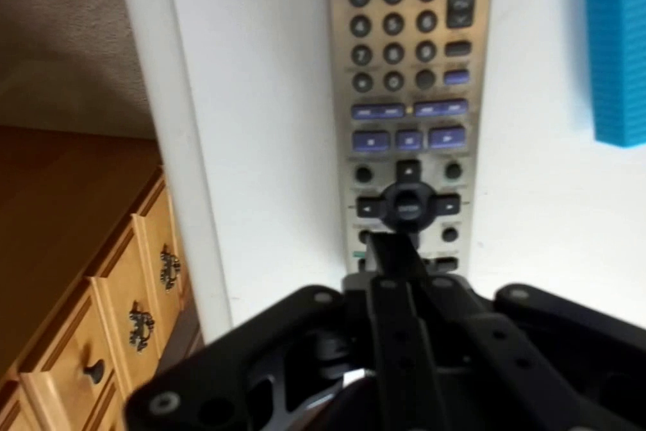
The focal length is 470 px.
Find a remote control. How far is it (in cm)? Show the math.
Location: (409, 15)
Edges: (336, 122), (478, 122)
Span in the image = 478 − 336 = 142 px
True span ≈ 4.7 cm
Distance from the camera = focal length × true span ÷ span in the image = 470 × 4.7 ÷ 142 = 15.6 cm
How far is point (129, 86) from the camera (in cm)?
90.1
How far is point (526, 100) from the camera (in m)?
0.177
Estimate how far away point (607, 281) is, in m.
0.221
